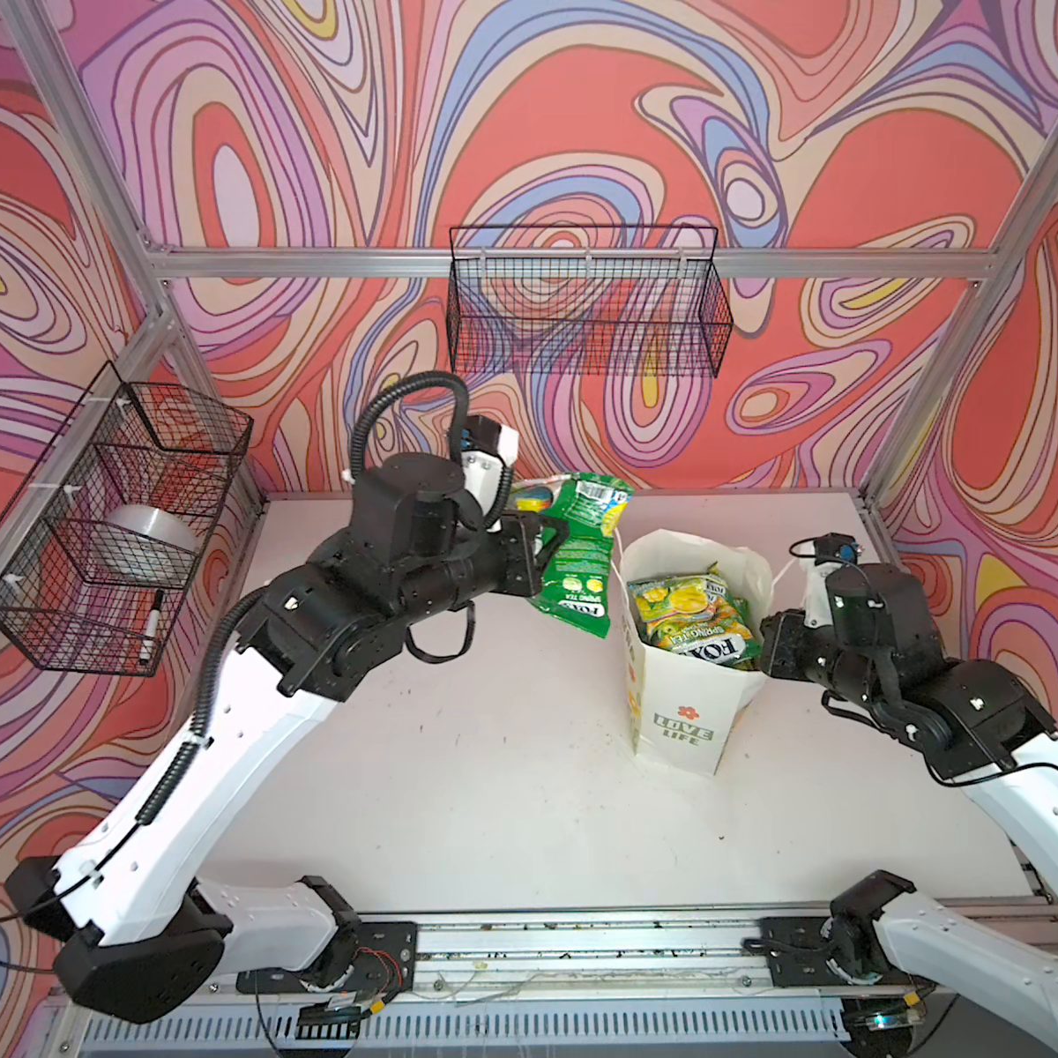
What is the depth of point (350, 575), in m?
0.455
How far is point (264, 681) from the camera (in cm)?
39.8
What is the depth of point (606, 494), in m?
0.602
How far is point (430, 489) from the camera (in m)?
0.419
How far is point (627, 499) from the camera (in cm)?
60.4
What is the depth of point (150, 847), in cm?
37.9
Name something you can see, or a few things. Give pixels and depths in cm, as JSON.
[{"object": "white cylinder in basket", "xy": [139, 534], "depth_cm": 70.2}]
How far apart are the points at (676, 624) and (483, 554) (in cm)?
37.3
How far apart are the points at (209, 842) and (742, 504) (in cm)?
106.6
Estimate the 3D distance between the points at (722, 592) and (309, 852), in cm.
80.8
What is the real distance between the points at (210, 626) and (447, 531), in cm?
83.1
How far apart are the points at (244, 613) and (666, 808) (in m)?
0.645
